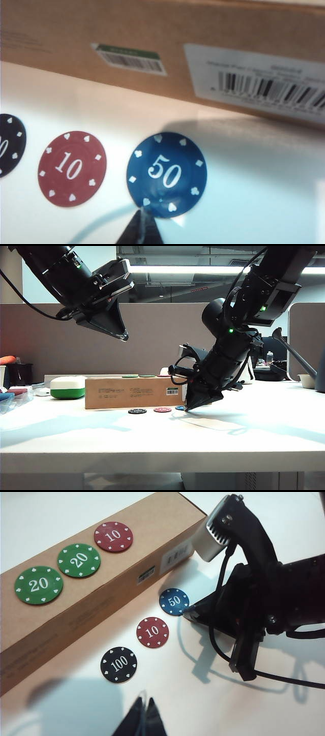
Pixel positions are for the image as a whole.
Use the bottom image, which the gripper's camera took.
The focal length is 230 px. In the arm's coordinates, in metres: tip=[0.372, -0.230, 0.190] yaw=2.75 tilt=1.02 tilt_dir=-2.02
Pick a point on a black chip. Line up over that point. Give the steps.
Black chip: pixel (119, 664)
Going straight down, the gripper lands at: (141, 728)
Offset right in the image ≈ -0.027 m
Offset up in the image ≈ 0.060 m
Image right, in the arm's axes = (cos(yaw), sin(yaw)) = (cos(2.75), sin(2.75)) = (-0.924, 0.382)
Image up, in the arm's axes = (-sin(yaw), cos(yaw)) = (-0.382, -0.924)
Move = offset right × image right + offset up × image up = -0.027 × (-0.924, 0.382) + 0.060 × (-0.382, -0.924) = (0.002, -0.066) m
New position = tip + move = (0.372, -0.230) + (0.002, -0.066) = (0.374, -0.296) m
Length of the move = √(0.002² + (-0.066)²) = 0.066 m
Lined up already (within 0.02 m)? 0.066 ≥ 0.02, so no
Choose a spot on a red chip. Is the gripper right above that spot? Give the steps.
Red chip: pixel (152, 631)
Going straight down, the gripper lands at: (141, 728)
Offset right in the image ≈ 0.006 m
Offset up in the image ≈ 0.100 m
Image right, in the arm's axes = (cos(yaw), sin(yaw)) = (cos(2.75), sin(2.75)) = (-0.924, 0.382)
Image up, in the arm's axes = (-sin(yaw), cos(yaw)) = (-0.382, -0.924)
Move = offset right × image right + offset up × image up = 0.006 × (-0.924, 0.382) + 0.100 × (-0.382, -0.924) = (-0.044, -0.090) m
New position = tip + move = (0.372, -0.230) + (-0.044, -0.090) = (0.328, -0.320) m
Length of the move = √((-0.044)² + (-0.090)²) = 0.100 m
Lined up (within 0.02 m)? 0.100 ≥ 0.02, so no
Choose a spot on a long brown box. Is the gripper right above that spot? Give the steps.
Long brown box: pixel (76, 593)
Going straight down, the gripper lands at: (141, 728)
Offset right in the image ≈ -0.064 m
Offset up in the image ≈ 0.101 m
Image right, in the arm's axes = (cos(yaw), sin(yaw)) = (cos(2.75), sin(2.75)) = (-0.924, 0.382)
Image up, in the arm's axes = (-sin(yaw), cos(yaw)) = (-0.382, -0.924)
Move = offset right × image right + offset up × image up = -0.064 × (-0.924, 0.382) + 0.101 × (-0.382, -0.924) = (0.021, -0.118) m
New position = tip + move = (0.372, -0.230) + (0.021, -0.118) = (0.393, -0.348) m
Length of the move = √(0.021² + (-0.118)²) = 0.120 m
Lined up (within 0.02 m)? 0.120 ≥ 0.02, so no
